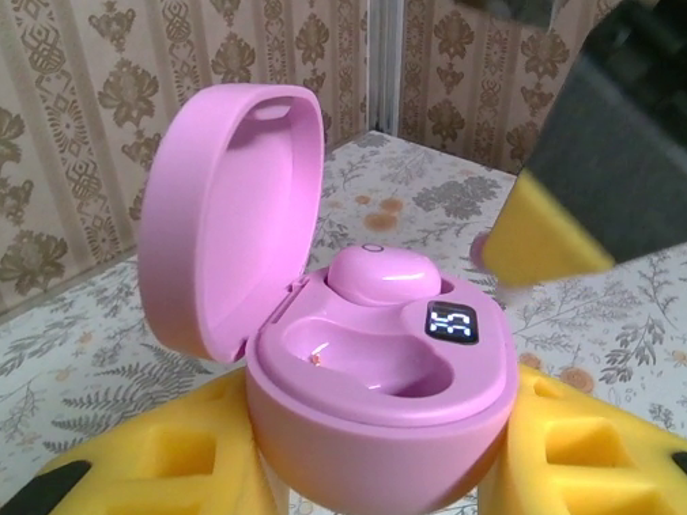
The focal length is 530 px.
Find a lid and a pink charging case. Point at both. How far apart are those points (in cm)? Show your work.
Lid: at (230, 209), depth ≈ 8.8 cm
Pink charging case: at (381, 356), depth ≈ 7.9 cm
Offset in the image plane ≈ 3.3 cm
Depth offset = 8.8 − 7.9 = 0.9 cm
Total distance = √(offset in the image plane² + depth offset²) = √(3.3² + 0.9²) = 3.4 cm
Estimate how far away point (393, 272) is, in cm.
9.5
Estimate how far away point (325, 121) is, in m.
0.832
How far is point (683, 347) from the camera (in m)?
0.473
